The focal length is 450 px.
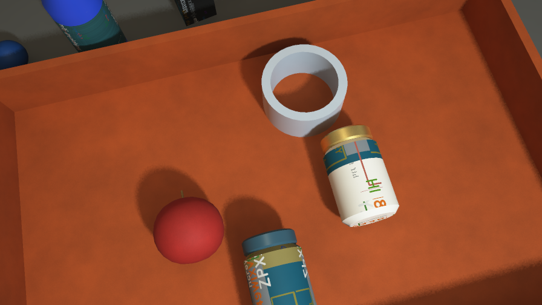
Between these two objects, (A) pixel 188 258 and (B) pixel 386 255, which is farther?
(B) pixel 386 255

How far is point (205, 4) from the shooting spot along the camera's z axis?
56.8 centimetres

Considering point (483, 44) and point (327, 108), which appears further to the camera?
point (483, 44)

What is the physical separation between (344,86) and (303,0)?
0.554 feet

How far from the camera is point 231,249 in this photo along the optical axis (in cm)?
49.0

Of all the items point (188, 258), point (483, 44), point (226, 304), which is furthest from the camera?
point (483, 44)

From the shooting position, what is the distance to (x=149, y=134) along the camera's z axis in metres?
0.54

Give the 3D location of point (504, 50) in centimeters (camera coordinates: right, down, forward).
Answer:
(27.0, -11.8, 52.2)

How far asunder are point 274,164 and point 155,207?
142mm

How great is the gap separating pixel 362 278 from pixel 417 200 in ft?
0.35

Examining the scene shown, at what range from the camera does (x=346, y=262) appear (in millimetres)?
483

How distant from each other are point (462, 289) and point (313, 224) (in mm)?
168

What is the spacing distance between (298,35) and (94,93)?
260mm

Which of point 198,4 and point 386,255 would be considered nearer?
point 386,255

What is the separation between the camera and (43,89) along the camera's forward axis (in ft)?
1.71

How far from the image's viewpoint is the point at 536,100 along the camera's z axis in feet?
1.60

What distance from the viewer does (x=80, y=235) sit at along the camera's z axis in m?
0.50

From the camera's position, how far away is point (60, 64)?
1.602ft

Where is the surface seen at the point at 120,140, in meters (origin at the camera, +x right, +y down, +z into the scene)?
(-0.179, -0.014, 0.535)

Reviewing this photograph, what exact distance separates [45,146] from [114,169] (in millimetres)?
91

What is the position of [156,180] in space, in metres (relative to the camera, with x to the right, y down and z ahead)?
(-0.131, 0.032, 0.518)

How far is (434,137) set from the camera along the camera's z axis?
1.738 ft

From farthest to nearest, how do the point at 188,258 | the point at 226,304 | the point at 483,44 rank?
the point at 483,44
the point at 226,304
the point at 188,258
